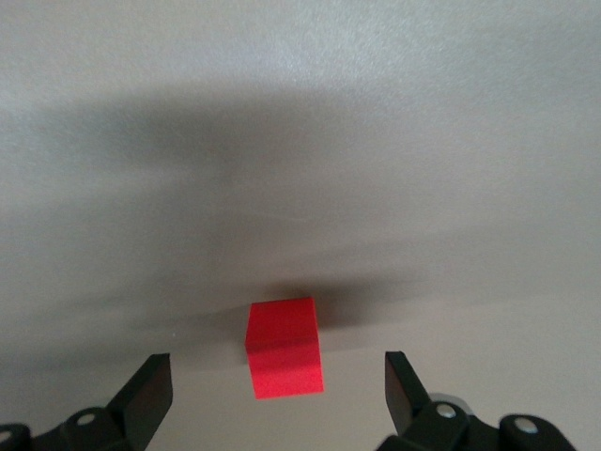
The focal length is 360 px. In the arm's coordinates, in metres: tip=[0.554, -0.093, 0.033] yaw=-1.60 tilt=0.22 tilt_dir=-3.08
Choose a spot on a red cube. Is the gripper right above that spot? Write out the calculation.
Red cube: pixel (284, 348)
Going straight down, the gripper lands at: (279, 346)
Gap right in the image ≈ 0.003 m
Gap up in the image ≈ -0.001 m
Image right, in the arm's axes = (cos(yaw), sin(yaw)) = (cos(-1.60), sin(-1.60)) = (-0.029, -1.000)
Image up, in the arm's axes = (-sin(yaw), cos(yaw)) = (1.000, -0.029)
Move = gap right × image right + gap up × image up = 0.003 × (-0.029, -1.000) + (-0.001) × (1.000, -0.029) = (-0.001, -0.003) m
Target = tip + move = (0.554, -0.093) + (-0.001, -0.003) = (0.553, -0.096) m
Length of the move = √((-0.001)² + (-0.003)²) = 0.003 m
Lined up (within 0.02 m)? 0.003 < 0.02, so yes
